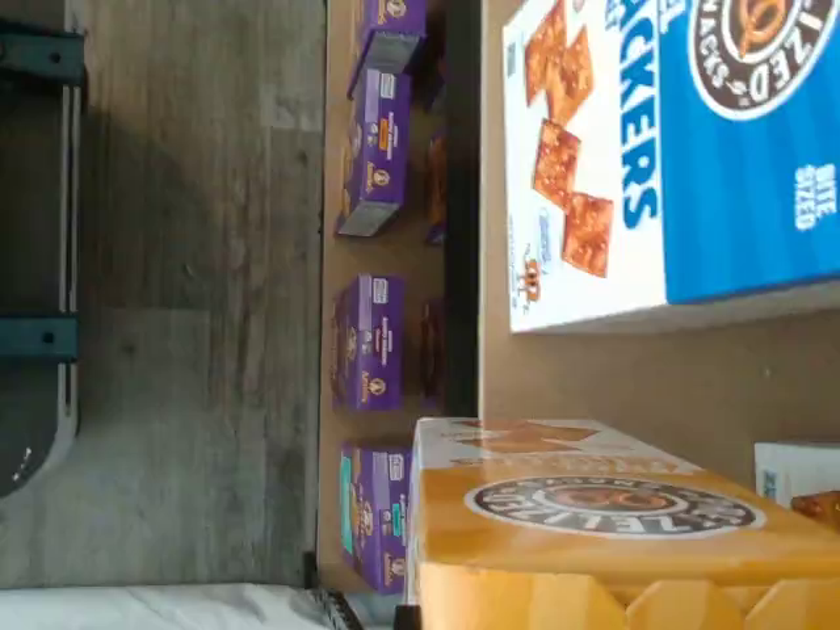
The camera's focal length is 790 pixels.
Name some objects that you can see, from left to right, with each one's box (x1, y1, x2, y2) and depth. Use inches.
purple snack box: [331, 274, 404, 411]; 31.5 in
purple snack box: [336, 70, 411, 236]; 32.2 in
purple snack box: [340, 444, 411, 595]; 31.2 in
purple snack box: [348, 0, 427, 97]; 33.0 in
blue cracker box: [500, 0, 840, 331]; 9.0 in

